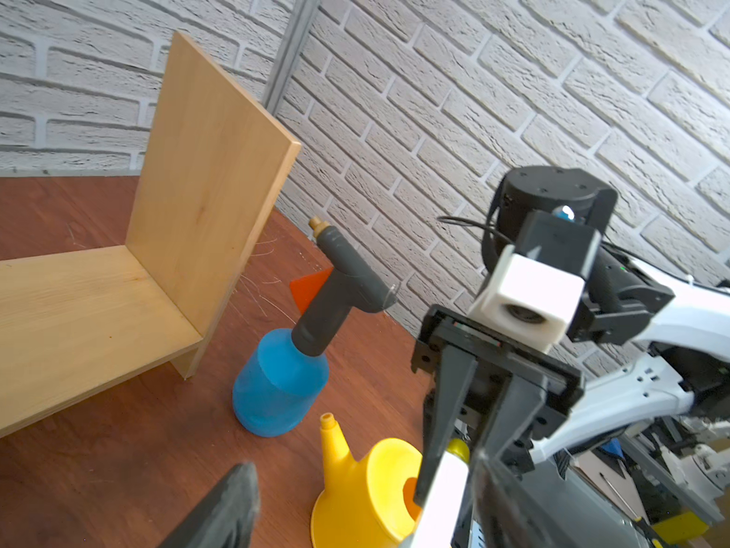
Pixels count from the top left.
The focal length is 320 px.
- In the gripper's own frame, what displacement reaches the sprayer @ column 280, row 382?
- 3.7 inches to the left, 5.8 inches down, 7.9 inches forward.
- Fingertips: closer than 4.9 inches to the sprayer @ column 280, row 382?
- No.
